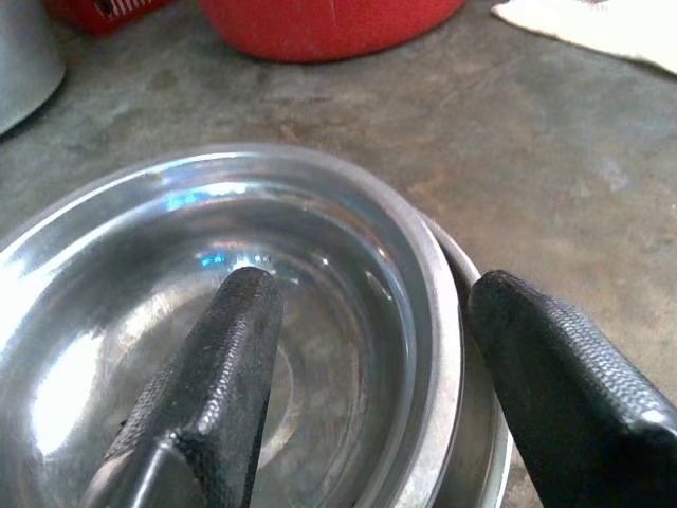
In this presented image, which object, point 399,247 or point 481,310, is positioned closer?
point 481,310

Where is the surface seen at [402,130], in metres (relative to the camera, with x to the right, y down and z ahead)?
(0.036, -0.068, 0.246)

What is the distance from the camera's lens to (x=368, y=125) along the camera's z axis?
25.4 cm

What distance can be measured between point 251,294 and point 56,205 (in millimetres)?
117

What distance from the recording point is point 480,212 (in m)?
0.20

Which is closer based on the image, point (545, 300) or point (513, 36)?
point (545, 300)

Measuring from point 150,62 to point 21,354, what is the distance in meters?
0.30

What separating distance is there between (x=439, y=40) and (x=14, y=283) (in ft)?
0.95

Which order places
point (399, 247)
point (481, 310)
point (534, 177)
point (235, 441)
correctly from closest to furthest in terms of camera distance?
point (235, 441) < point (481, 310) < point (399, 247) < point (534, 177)

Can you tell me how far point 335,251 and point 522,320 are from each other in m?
0.09

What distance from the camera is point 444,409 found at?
9.4 cm

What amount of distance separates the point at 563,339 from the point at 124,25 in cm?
50.2

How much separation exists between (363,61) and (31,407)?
0.27 m

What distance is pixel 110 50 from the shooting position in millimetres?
395

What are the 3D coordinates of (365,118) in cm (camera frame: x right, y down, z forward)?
(1.5, -7.9, 26.0)

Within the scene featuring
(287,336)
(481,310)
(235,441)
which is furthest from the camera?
(287,336)

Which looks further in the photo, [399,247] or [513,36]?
[513,36]

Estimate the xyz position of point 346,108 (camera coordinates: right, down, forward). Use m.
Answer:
(0.004, -0.088, 0.270)

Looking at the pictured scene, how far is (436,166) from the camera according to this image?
221 mm

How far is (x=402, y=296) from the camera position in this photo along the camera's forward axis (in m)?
0.13

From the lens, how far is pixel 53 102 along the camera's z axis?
34.4cm

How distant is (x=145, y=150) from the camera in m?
0.28

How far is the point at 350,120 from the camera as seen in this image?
26.0cm
